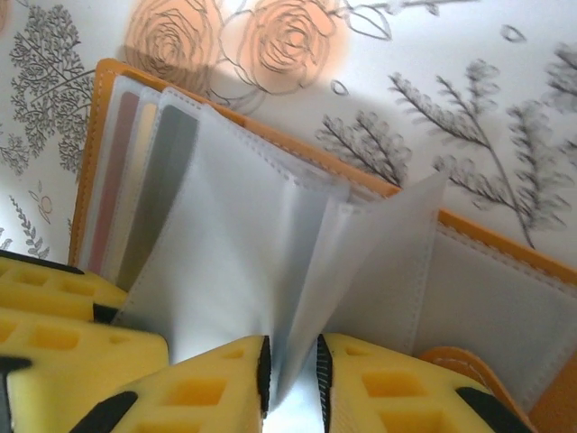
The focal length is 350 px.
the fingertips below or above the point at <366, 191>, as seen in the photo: Below.
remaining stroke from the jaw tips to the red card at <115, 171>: 4.2 centimeters.
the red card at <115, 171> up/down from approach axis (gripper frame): 3.6 centimeters up.
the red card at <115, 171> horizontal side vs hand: Left.
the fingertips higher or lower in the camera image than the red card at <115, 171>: Lower.
